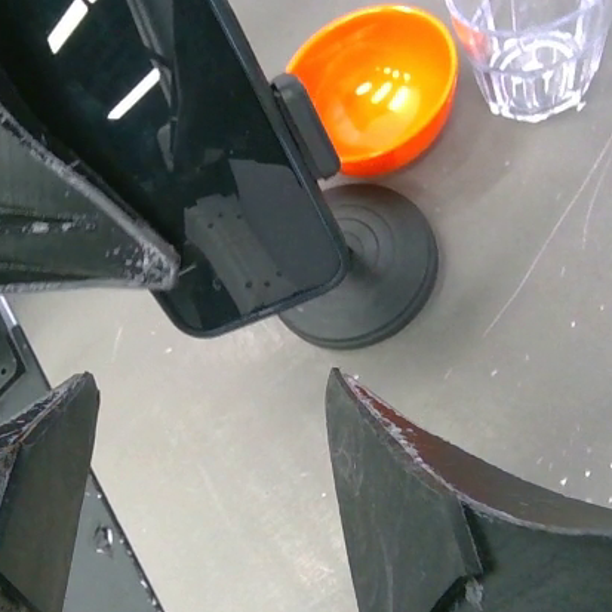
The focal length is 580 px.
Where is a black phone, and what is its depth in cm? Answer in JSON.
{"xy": [119, 42], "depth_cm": 17.0}
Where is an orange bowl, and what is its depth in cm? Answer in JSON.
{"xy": [377, 71], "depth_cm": 38.1}
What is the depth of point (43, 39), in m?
0.170
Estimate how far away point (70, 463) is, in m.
0.120
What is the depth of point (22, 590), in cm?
9.2
